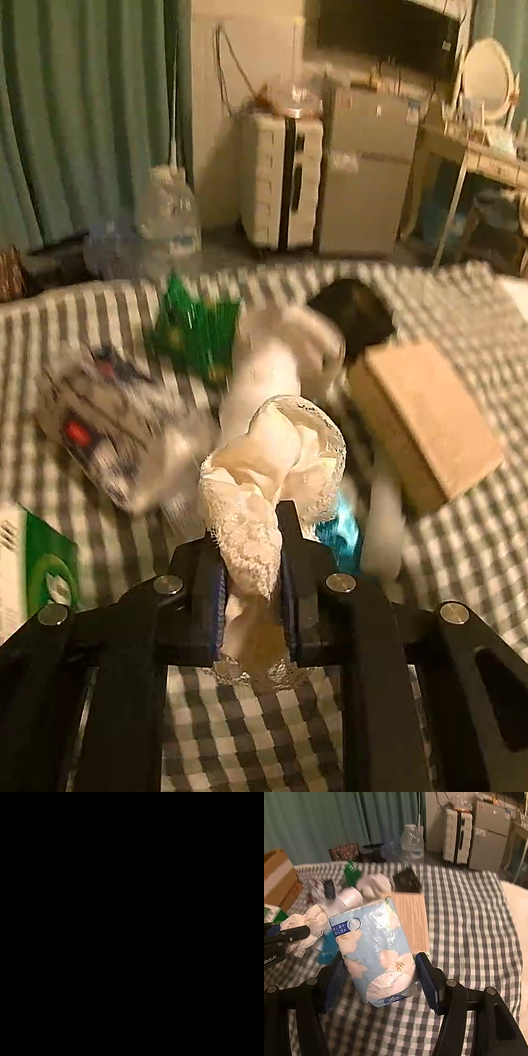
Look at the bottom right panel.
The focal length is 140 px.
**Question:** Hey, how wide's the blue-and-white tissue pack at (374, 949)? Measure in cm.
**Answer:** around 4.7 centimeters

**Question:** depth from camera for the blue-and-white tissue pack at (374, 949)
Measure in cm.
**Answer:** around 9.4 centimeters

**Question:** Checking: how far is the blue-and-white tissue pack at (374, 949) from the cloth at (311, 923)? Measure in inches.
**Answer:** around 5.0 inches

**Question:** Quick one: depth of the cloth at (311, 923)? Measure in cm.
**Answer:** around 18.0 centimeters

